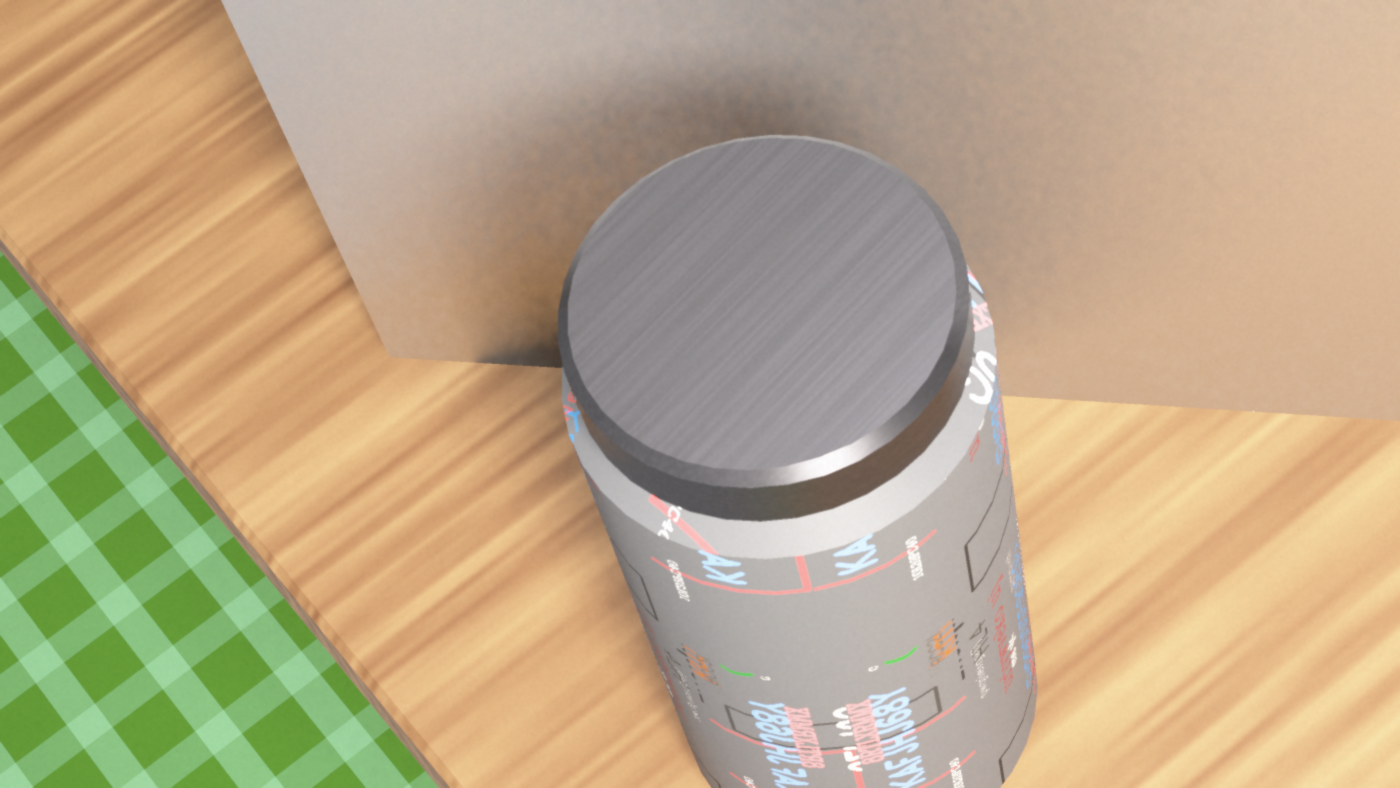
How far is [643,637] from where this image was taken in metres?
0.597

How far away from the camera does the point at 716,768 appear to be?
0.549 metres

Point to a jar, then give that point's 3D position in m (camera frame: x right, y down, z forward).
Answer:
(805, 467), at (0.016, 0.011, 0.436)

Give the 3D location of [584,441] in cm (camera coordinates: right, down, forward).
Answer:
(-1.9, 0.8, 46.5)

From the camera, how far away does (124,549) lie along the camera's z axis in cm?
163.6

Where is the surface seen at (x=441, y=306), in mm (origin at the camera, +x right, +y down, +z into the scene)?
(-56, -19, 619)

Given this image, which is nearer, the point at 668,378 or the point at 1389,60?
the point at 668,378

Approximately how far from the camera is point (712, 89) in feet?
1.748

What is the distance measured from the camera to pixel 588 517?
2.013ft

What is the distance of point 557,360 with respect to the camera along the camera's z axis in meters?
0.631

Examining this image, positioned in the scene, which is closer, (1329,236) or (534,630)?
(1329,236)

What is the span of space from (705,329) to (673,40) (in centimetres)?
8.9

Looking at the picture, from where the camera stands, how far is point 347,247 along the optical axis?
604 mm

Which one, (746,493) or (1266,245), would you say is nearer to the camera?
(746,493)

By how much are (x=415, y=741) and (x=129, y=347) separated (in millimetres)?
124

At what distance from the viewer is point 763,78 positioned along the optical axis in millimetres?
527

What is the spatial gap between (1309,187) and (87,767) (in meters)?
1.156

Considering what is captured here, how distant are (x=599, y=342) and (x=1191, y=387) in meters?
0.187
